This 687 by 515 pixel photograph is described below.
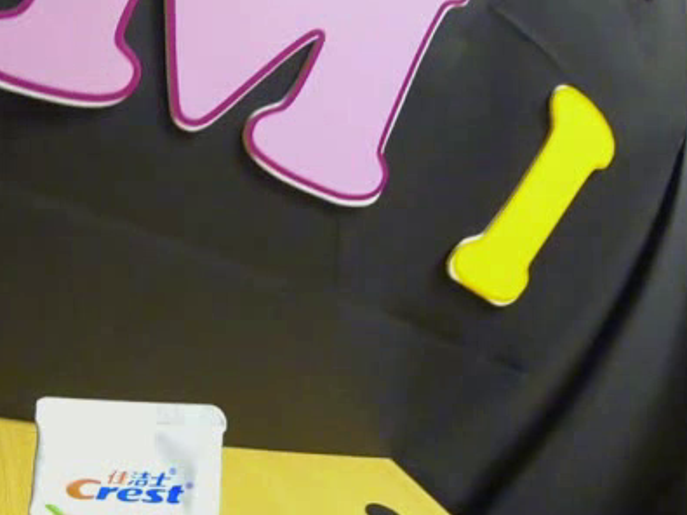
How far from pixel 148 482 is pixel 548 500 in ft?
2.810

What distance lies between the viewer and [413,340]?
0.596m

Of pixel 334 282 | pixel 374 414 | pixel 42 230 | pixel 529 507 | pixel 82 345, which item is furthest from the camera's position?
pixel 529 507

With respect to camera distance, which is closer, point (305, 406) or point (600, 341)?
point (305, 406)

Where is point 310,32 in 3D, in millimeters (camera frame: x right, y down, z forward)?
(-9, -187, 384)

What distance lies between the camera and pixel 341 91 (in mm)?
416

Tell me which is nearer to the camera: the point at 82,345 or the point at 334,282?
the point at 82,345

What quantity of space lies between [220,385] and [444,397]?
320 millimetres

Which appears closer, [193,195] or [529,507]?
[193,195]

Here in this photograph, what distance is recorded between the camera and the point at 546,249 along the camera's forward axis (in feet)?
2.170

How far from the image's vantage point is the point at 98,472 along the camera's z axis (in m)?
0.113

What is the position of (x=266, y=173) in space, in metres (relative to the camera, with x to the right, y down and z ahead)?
(-0.054, -0.072, 0.413)

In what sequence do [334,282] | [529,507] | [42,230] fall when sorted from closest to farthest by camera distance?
[42,230] → [334,282] → [529,507]

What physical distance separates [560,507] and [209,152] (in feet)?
2.616

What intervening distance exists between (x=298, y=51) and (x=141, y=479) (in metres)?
0.354

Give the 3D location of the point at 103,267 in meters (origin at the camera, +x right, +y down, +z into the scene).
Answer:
(-0.174, 0.005, 0.379)

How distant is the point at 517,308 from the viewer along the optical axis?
2.223 feet

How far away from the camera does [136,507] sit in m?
0.112

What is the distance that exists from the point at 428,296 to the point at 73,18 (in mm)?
429

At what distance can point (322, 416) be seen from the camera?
593mm

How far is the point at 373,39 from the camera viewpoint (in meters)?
0.416

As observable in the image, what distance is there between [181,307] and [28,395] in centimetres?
16.2

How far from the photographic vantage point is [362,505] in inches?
22.73
